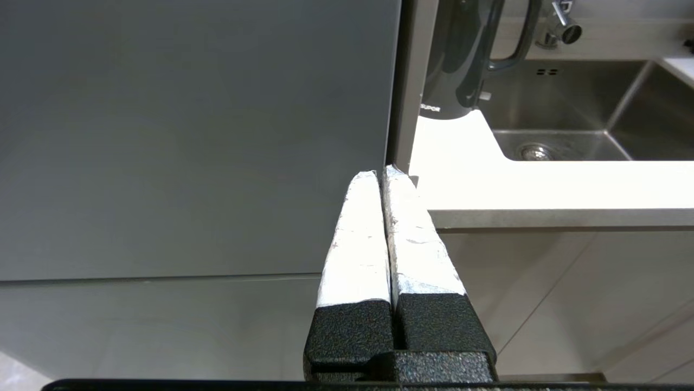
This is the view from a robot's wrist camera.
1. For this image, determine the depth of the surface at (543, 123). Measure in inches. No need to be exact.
38 inches
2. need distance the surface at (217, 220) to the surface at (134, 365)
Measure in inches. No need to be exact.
20 inches
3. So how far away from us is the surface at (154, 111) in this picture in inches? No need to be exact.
11 inches
